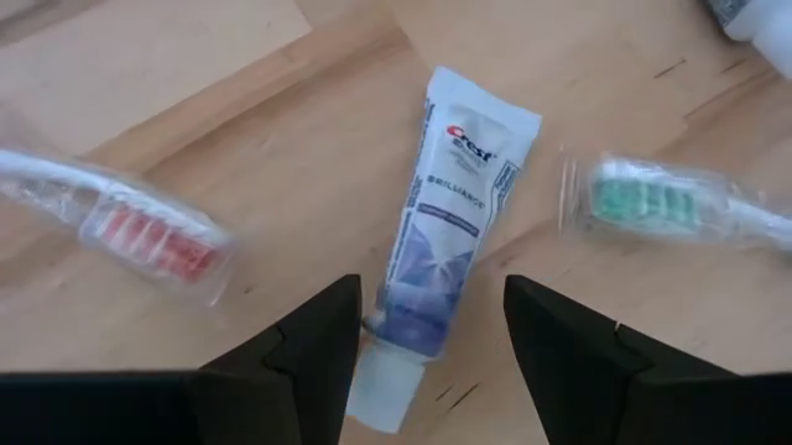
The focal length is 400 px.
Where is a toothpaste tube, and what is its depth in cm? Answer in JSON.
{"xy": [441, 203], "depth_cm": 10.8}
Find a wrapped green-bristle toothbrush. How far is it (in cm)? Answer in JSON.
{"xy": [663, 203], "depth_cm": 11.4}
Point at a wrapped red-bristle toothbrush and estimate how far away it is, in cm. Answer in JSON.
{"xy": [130, 229], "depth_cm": 10.8}
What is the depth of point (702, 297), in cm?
12.6
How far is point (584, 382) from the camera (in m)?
0.069
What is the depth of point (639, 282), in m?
0.126
